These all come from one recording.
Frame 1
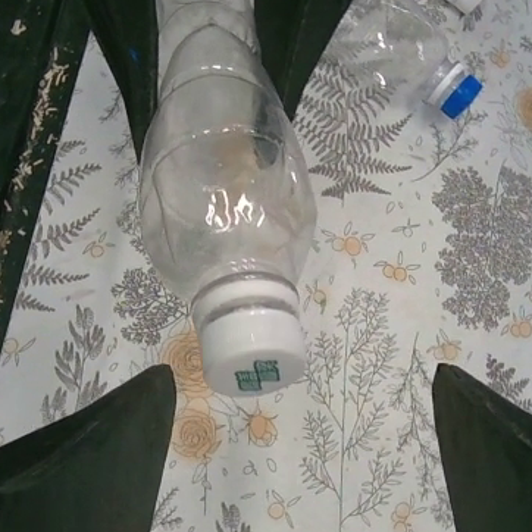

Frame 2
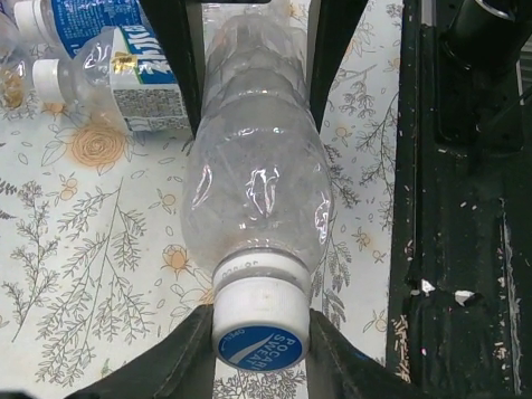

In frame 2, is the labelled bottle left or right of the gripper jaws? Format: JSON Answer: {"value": "left"}
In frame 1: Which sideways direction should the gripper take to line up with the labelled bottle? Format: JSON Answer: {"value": "right"}
